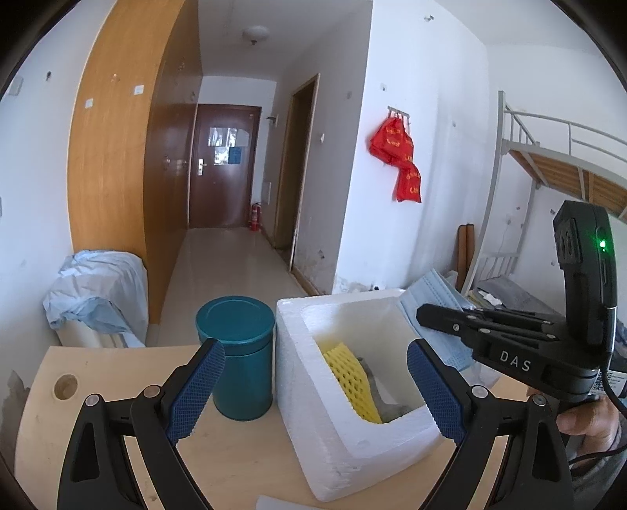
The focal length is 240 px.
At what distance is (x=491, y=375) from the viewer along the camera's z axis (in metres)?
0.16

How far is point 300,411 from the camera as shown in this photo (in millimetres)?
189

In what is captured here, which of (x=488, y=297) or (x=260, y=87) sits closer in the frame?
(x=488, y=297)

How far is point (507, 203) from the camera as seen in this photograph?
167.8 cm

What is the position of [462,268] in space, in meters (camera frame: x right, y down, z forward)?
(1.452, -0.048, 2.063)

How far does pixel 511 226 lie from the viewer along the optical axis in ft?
5.52

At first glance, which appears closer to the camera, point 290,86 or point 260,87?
point 290,86

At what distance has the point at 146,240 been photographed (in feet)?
3.92

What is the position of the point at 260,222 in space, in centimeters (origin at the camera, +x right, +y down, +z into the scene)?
(-86.2, -79.1, 367.4)

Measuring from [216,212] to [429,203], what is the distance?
3043mm

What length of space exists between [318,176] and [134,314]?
1619 mm

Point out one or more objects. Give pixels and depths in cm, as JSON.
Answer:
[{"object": "teal canister", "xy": [235, 349], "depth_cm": 20.9}, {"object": "table", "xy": [243, 459], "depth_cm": 20.9}, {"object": "dark brown door", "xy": [223, 164], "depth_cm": 322.5}, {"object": "white foam box", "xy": [314, 376], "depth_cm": 15.9}, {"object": "red hanging fabric bags", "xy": [398, 157], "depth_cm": 135.0}]

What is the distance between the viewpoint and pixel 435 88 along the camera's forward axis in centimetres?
130.9

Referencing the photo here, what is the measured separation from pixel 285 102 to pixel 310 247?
2025 mm

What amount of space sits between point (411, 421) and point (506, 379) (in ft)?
1.39

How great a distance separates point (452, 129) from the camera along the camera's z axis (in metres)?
1.54

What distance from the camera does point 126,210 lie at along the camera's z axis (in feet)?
3.40
